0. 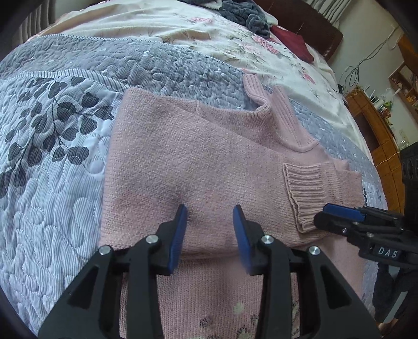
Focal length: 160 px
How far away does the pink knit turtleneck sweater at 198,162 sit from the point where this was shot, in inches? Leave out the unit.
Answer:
5.7
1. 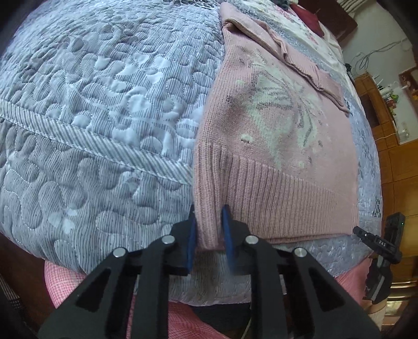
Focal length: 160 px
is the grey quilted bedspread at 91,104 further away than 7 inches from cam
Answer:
no
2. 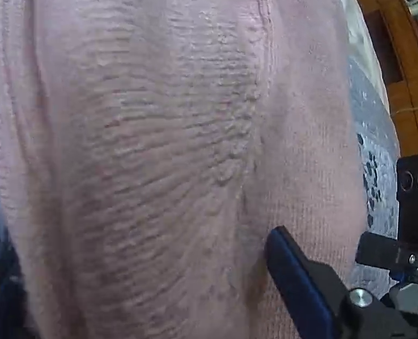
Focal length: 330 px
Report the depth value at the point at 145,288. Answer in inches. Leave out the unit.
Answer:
3.0
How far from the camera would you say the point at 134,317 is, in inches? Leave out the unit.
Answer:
3.0
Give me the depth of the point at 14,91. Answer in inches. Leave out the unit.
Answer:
3.0
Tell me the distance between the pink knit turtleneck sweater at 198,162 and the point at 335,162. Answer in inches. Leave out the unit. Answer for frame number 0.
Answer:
12.8
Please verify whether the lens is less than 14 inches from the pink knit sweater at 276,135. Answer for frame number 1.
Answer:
yes
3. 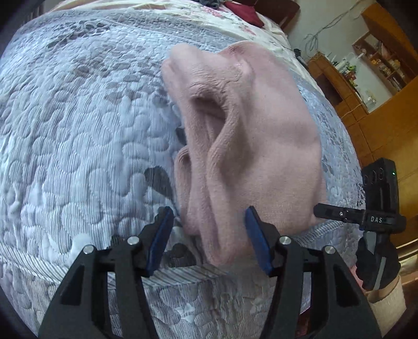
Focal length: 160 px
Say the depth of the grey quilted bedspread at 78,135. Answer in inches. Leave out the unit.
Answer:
4.3
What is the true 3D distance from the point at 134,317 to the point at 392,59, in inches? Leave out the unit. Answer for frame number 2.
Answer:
88.5
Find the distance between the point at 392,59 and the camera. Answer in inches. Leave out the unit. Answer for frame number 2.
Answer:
71.2
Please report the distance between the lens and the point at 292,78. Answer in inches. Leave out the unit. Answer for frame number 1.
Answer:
10.2
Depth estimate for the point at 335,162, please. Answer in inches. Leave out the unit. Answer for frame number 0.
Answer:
11.1
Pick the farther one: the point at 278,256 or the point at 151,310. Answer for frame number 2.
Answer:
point at 278,256
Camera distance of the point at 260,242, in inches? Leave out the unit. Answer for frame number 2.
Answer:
4.7
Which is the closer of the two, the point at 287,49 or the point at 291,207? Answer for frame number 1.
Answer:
point at 291,207
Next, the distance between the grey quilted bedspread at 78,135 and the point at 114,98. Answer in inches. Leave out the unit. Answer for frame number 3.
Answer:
2.4
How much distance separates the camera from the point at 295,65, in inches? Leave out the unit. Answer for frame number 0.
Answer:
20.8
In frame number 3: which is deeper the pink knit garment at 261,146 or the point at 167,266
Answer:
pink knit garment at 261,146
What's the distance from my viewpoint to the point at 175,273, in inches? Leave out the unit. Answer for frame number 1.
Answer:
2.5
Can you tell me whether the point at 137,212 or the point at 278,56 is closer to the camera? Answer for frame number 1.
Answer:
point at 137,212
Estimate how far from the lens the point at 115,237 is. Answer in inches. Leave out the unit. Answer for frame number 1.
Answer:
3.4
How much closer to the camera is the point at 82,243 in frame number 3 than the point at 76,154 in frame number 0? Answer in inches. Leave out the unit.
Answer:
1.2
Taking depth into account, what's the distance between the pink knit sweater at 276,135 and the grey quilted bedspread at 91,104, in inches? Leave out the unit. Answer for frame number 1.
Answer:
7.5
